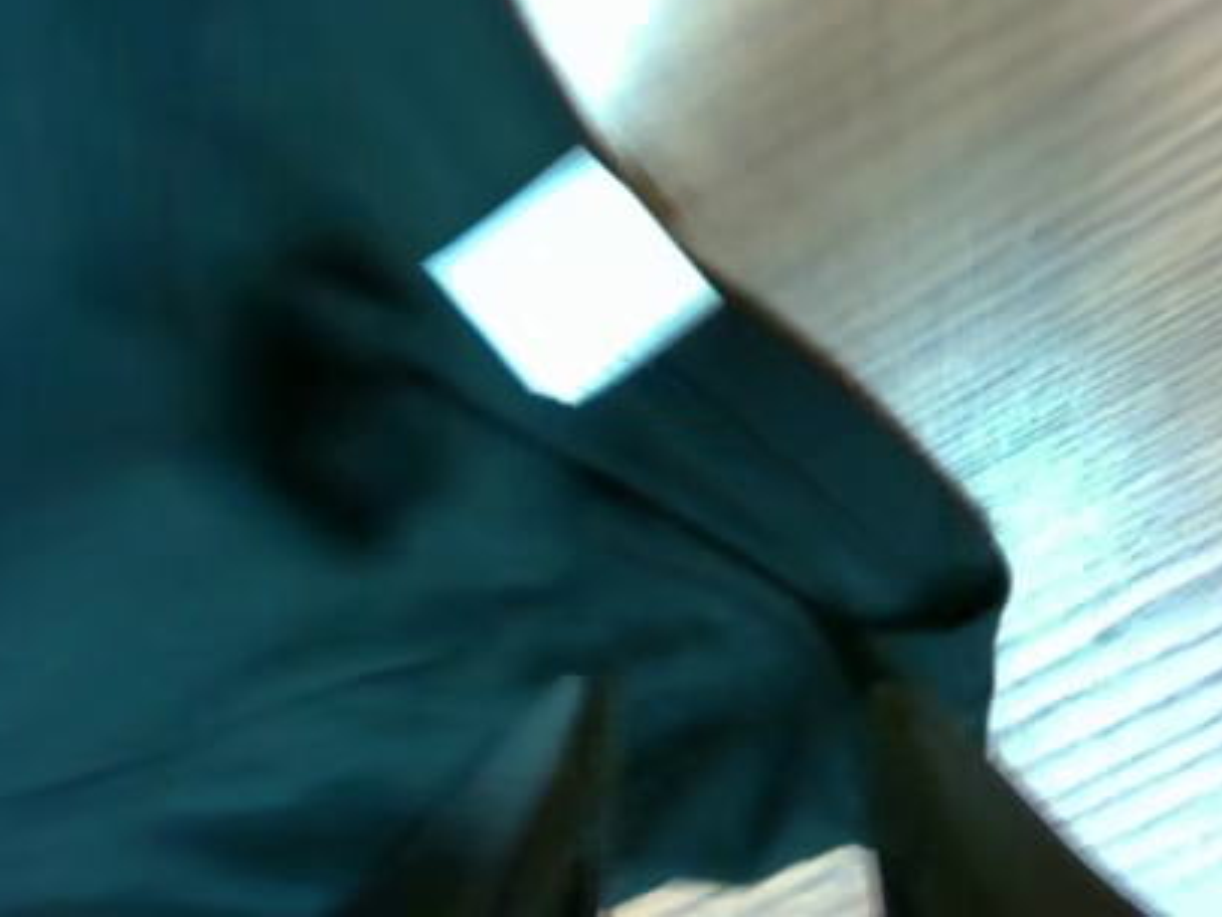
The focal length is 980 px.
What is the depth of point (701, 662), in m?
0.185
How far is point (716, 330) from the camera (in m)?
0.155
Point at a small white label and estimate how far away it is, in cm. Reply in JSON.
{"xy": [568, 272], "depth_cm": 15.0}
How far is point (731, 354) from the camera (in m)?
0.157
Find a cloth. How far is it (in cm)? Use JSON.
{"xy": [212, 550], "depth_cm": 17.1}
